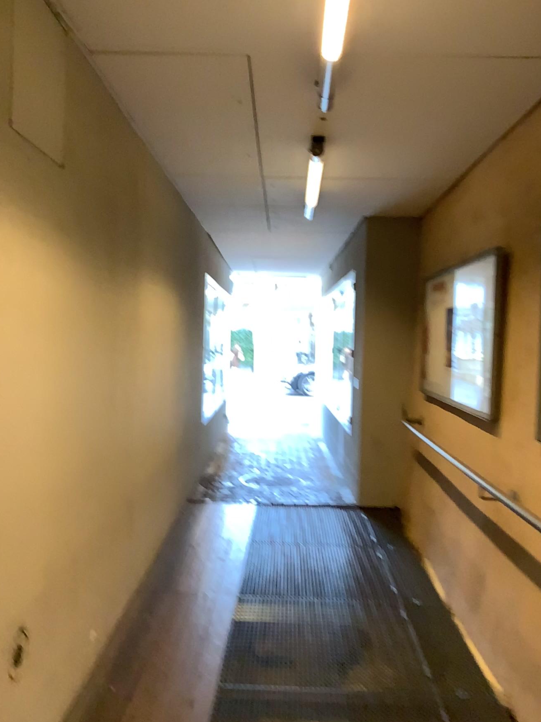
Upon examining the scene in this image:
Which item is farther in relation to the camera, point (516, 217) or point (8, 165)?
point (516, 217)

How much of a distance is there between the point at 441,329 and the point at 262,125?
2.02 metres

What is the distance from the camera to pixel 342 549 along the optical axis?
4.70 metres

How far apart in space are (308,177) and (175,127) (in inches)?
45.8

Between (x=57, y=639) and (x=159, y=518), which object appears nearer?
(x=57, y=639)

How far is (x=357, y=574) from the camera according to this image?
13.9ft

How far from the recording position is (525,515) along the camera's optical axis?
2.91m

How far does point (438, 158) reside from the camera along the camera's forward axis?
3832 millimetres

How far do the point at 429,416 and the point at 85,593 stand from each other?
9.54ft

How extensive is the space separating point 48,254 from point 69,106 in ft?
1.98

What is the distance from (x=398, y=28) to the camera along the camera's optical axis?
7.34 feet

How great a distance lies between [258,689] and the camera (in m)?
2.84

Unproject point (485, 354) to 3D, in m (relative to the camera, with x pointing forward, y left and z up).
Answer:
(3.52, -1.14, 0.04)

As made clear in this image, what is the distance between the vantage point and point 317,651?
319 centimetres

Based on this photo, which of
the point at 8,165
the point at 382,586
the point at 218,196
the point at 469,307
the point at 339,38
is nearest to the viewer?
the point at 8,165

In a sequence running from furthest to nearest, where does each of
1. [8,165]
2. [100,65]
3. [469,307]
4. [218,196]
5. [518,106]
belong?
[218,196], [469,307], [518,106], [100,65], [8,165]

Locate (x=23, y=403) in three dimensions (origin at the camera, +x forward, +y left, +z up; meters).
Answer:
(2.07, 0.77, -0.13)

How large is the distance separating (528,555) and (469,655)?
0.74m

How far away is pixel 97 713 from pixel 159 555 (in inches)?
71.6

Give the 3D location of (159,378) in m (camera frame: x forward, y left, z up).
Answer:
(4.53, 0.76, -0.12)

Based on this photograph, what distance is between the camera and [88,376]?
2784 mm

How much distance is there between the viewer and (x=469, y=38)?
2.30 meters

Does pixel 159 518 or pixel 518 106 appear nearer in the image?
pixel 518 106
